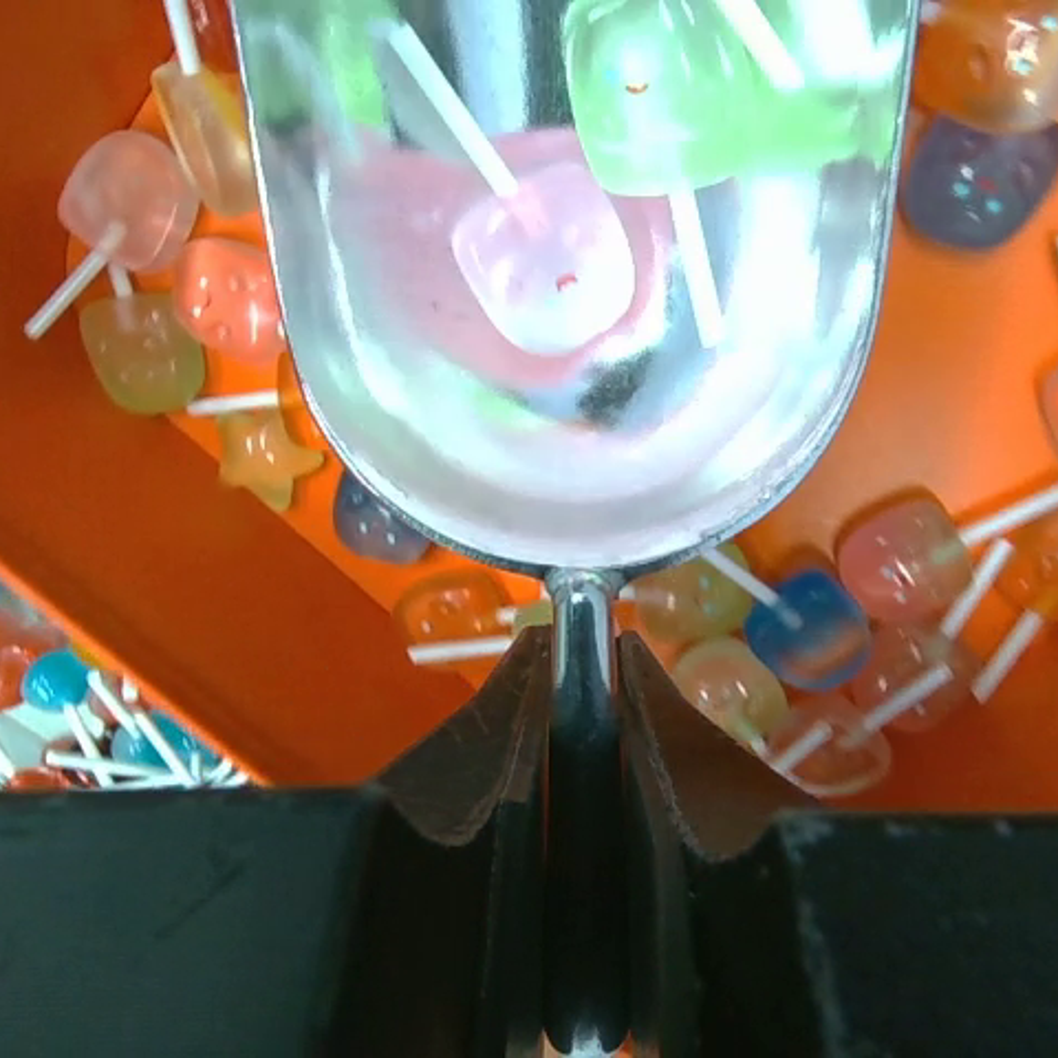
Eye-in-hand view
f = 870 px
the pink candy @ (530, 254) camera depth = 9 centimetres
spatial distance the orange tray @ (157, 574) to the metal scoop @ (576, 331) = 9 centimetres
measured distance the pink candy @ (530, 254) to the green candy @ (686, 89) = 2 centimetres
